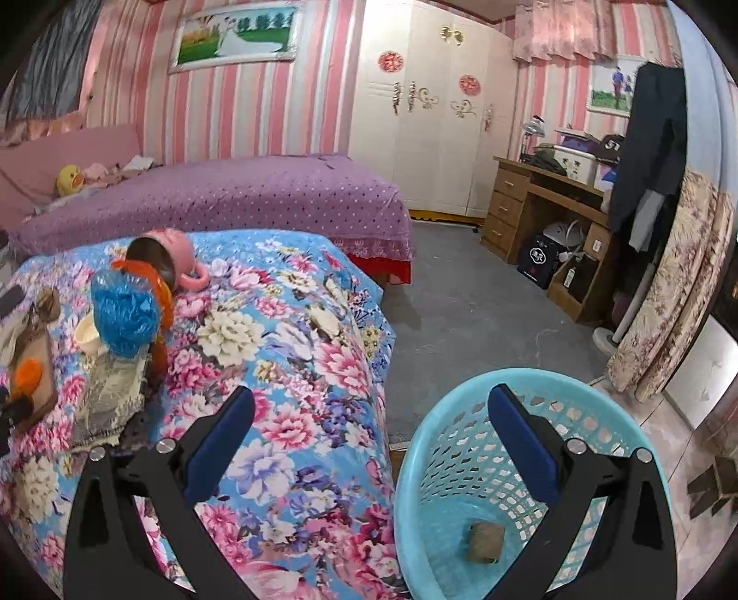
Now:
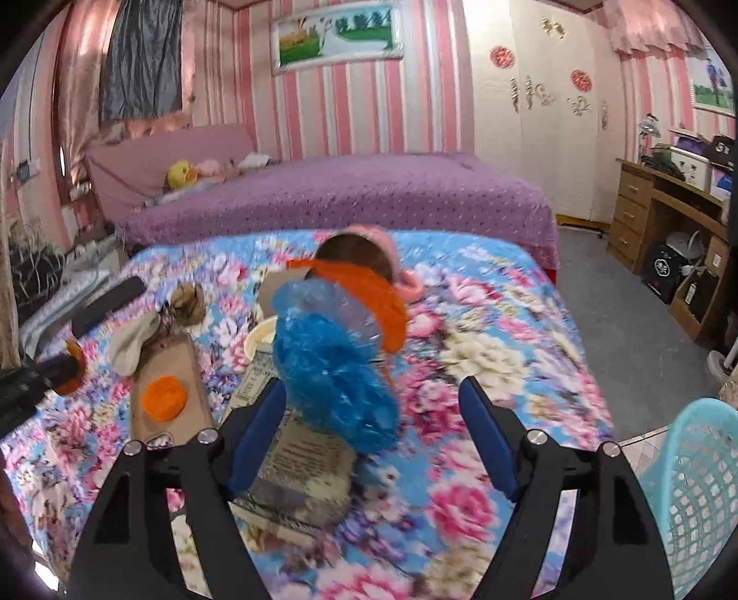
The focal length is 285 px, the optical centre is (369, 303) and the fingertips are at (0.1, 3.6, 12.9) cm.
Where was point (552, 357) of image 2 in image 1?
[296, 329]
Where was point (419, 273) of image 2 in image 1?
[213, 266]
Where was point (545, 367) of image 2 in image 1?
[283, 337]
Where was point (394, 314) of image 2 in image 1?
[163, 298]
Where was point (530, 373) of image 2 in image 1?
[265, 342]
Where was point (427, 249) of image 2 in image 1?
[228, 245]
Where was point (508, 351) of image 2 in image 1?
[252, 325]
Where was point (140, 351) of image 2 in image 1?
[15, 345]
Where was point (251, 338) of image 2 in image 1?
[80, 326]
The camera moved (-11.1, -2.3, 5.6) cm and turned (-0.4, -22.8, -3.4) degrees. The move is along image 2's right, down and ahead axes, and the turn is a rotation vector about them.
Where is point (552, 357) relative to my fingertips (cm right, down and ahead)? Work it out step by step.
In image 1: (296, 329)
Lens distortion: too large to triangulate
Depth by eye ≈ 18.9 cm
Right of the camera ≈ 14.5 cm
Down from the camera ≈ 4.3 cm
From the fingertips = (right, down, depth) - fingertips = (14.5, 4.3, 18.9) - (0.1, 3.6, 12.9) = (14.4, 0.7, 6.0) cm
Between the fingers? no
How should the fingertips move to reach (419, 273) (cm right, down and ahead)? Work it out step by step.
In image 1: (213, 266)
Lens distortion: too large to triangulate
Depth by eye ≈ 31.3 cm
Right of the camera = (x - centre x) * depth / focal length = (419 - 369) * 31.3 / 285 = 5.5 cm
Down from the camera = (y - centre y) * depth / focal length = (273 - 303) * 31.3 / 285 = -3.3 cm
From the fingertips = (right, down, depth) - fingertips = (5.5, -3.3, 31.3) - (0.1, 3.6, 12.9) = (5.4, -6.9, 18.4) cm
Between the fingers? no
